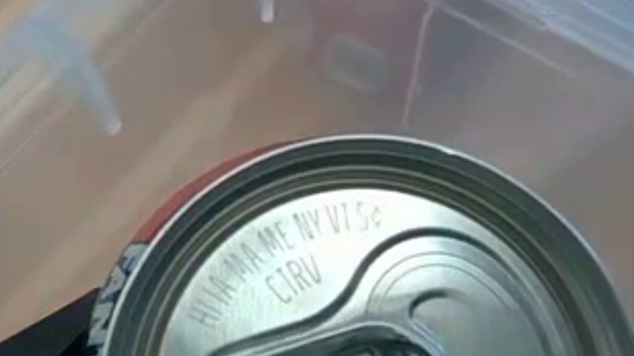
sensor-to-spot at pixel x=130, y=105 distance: 25.9 cm
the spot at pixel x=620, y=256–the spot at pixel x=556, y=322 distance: 19.1 cm
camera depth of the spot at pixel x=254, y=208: 8.1 cm
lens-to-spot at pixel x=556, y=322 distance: 7.9 cm
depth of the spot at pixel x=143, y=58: 26.8 cm
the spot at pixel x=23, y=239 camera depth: 23.0 cm
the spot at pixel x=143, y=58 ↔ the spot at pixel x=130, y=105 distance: 2.3 cm
